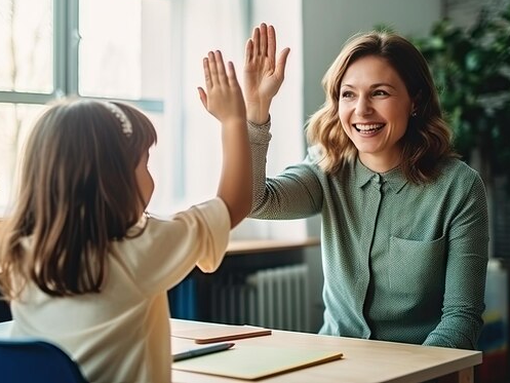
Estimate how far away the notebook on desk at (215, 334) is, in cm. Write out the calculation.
Edges: (180, 338), (269, 328)
True size ≈ 19.4 cm
Apparent size = √((269 − 180)² + (338 − 328)²) = 90 px
Focal length ≈ 970 px
Distance = focal length × true size ÷ apparent size = 970 × 19.4 ÷ 90 = 209.1 cm
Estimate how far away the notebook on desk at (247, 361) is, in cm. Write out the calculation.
Edges: (173, 363), (324, 363)
True size ≈ 27.4 cm
Apparent size = 324 − 173 = 151 px
Distance = focal length × true size ÷ apparent size = 970 × 27.4 ÷ 151 = 176.0 cm
